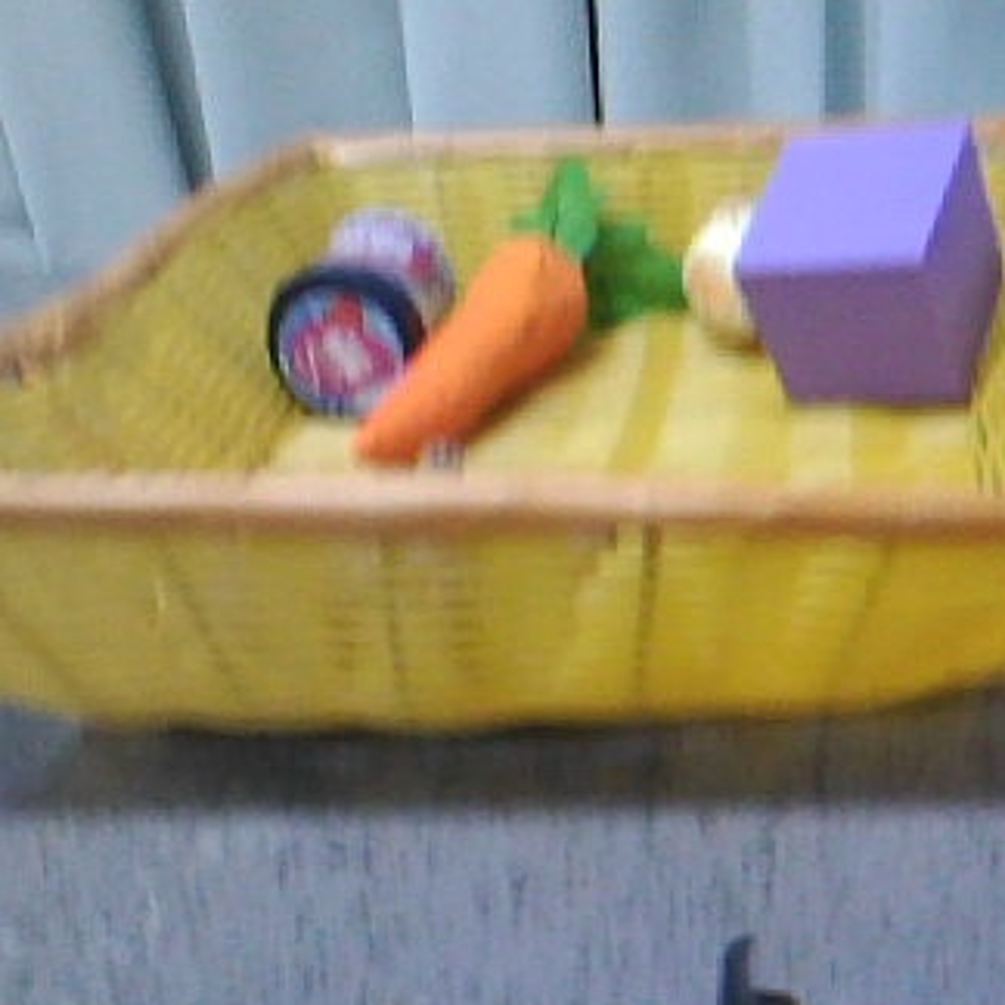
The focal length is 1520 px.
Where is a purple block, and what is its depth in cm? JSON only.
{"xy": [866, 268], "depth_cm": 43.8}
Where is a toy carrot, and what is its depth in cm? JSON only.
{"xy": [578, 268], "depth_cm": 53.1}
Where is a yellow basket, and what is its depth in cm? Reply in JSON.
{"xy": [82, 507], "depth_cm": 26.2}
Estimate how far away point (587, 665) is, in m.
0.29
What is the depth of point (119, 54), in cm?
70.3
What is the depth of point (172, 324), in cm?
46.5
